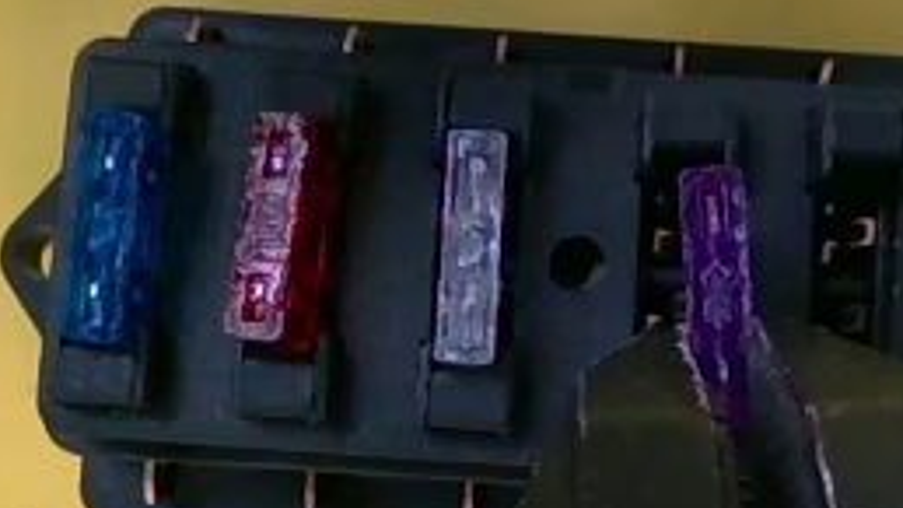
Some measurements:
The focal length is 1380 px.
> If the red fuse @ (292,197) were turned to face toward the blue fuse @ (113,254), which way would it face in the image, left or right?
left
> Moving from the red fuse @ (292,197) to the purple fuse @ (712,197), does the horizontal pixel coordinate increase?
yes
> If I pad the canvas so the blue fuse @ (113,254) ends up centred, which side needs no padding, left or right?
right
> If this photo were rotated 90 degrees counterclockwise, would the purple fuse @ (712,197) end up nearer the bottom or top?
top
